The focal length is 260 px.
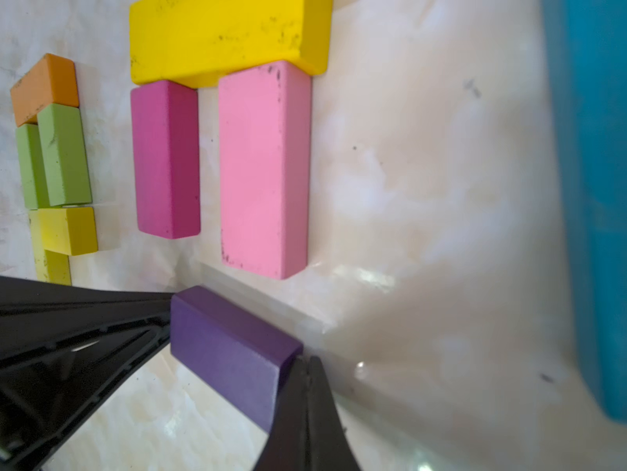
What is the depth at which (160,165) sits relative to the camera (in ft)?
0.362

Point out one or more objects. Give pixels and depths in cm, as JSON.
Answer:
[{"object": "purple block", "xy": [228, 350], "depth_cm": 9.5}]

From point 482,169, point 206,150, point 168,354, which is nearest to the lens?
point 482,169

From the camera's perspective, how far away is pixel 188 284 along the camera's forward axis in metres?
0.136

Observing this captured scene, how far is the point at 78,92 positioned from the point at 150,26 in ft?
0.392

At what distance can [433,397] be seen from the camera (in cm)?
7.9

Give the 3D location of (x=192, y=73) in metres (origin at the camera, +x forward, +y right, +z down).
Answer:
(0.094, -0.044, -0.055)

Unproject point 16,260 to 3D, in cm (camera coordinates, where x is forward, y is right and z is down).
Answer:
(30.1, -34.4, 2.7)

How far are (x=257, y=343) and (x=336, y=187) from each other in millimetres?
57

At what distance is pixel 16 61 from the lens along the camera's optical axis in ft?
0.759

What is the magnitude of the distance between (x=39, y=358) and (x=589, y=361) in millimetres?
150

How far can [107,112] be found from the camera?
158 millimetres

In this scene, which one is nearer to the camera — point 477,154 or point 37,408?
point 477,154

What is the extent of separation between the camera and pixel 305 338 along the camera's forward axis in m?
0.101

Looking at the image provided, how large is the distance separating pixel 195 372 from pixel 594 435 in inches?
4.82

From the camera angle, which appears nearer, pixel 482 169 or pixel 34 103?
pixel 482 169

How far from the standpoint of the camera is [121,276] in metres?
0.172

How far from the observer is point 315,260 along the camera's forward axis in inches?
3.72
